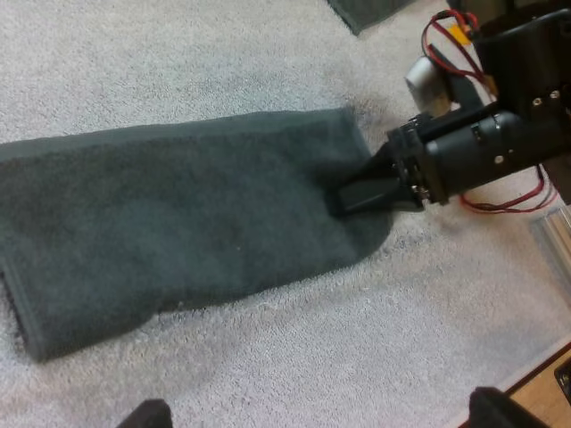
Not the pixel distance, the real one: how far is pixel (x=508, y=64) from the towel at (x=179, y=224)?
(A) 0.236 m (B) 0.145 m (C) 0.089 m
(A)
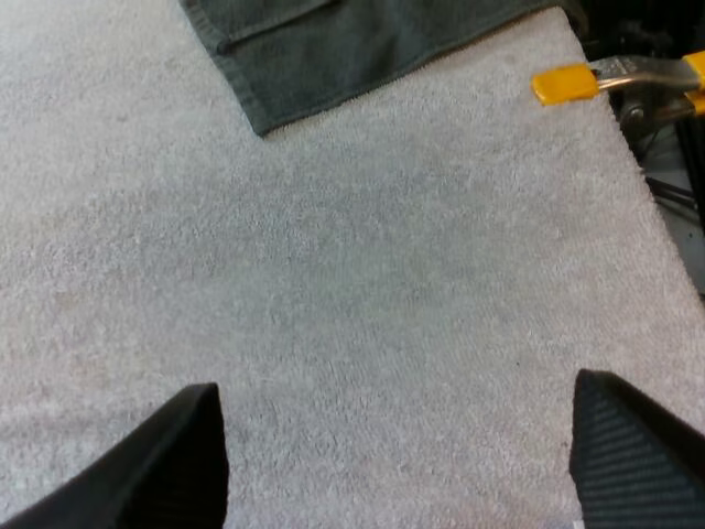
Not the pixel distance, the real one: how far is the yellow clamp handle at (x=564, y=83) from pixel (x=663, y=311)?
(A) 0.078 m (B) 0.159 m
(B)
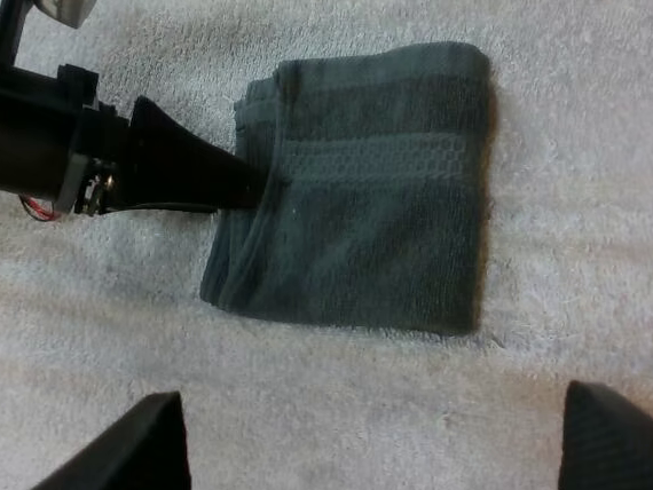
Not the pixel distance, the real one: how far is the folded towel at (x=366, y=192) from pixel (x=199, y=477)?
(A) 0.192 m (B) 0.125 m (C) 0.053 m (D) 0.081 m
(A)
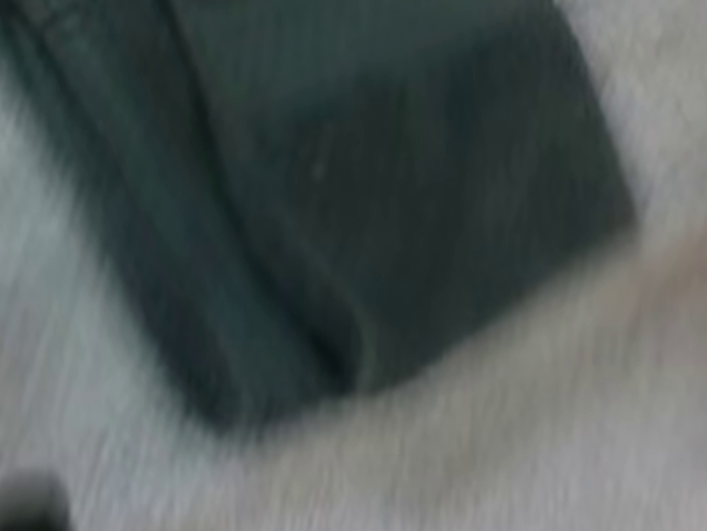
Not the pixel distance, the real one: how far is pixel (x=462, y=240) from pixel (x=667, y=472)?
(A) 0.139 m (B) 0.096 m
(B)
